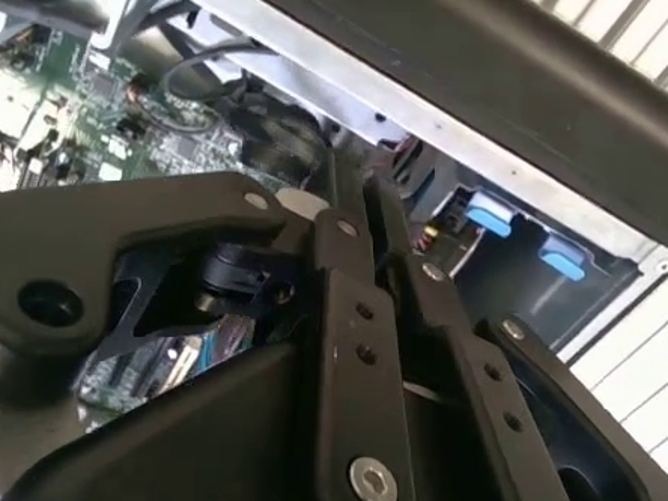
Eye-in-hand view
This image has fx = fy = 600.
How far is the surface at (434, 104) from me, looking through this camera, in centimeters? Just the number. 17.6
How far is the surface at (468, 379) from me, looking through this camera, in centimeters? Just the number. 9.2
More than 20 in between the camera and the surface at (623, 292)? no
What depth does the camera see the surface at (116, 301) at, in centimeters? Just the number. 9.3
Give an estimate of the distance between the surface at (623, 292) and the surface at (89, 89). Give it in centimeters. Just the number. 30.6
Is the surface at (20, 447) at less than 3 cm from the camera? no
